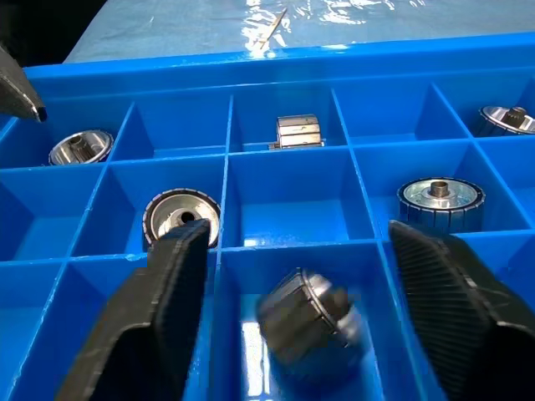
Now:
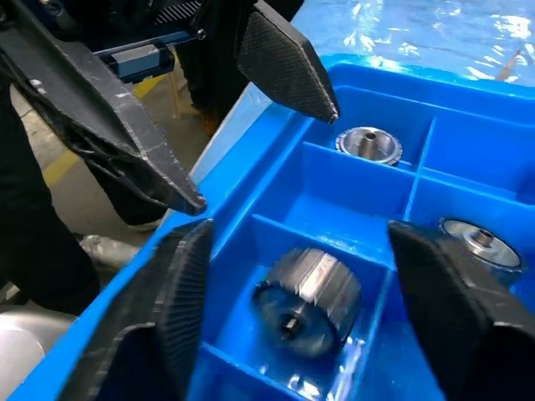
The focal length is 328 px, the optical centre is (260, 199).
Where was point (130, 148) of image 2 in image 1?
out of view
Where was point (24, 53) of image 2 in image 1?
out of view
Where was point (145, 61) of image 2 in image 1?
out of view
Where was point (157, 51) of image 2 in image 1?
out of view
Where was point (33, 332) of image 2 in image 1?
out of view
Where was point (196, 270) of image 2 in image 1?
on the gripper
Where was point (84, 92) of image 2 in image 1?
out of view
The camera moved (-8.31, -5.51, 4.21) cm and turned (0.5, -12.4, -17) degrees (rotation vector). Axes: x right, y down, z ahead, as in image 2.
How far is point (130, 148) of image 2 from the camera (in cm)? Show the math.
Match in image 1: out of view, so can't triangulate
Depth ≈ 8.3 cm
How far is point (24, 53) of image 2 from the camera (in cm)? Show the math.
Match in image 1: out of view, so can't triangulate
Depth ≈ 8.7 cm
